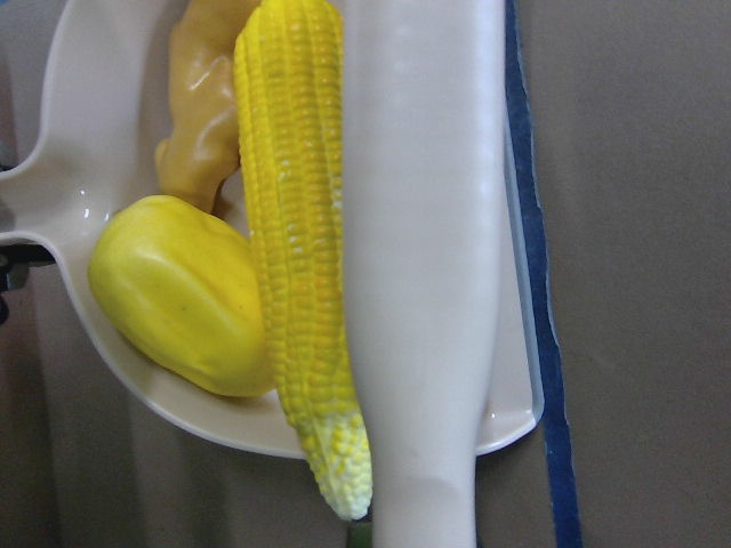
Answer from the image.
<question>Need the closer of the point at <605, 290> and the point at <27, 135> to the camera. Format: JSON</question>
<answer>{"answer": "point at <605, 290>"}</answer>
<question>What's the camera depth reading for the point at <230, 147>? [centimetres] Format: JSON</question>
<answer>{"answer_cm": 22.5}</answer>
<question>Tell me the distance from the viewpoint to the point at <570, 335>. [centimetres] Format: JSON</question>
<answer>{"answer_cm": 20.5}</answer>
<question>Could you estimate how far the point at <516, 279> is from the camera? [centimetres] Format: JSON</question>
<answer>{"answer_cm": 21.3}</answer>
<question>distance from camera to the point at <17, 193>? [centimetres] Format: JSON</question>
<answer>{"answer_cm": 21.3}</answer>
<question>Between the point at <162, 104> and the point at <17, 193>, what's the distance? [centimetres] Format: JSON</question>
<answer>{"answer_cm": 7.3}</answer>
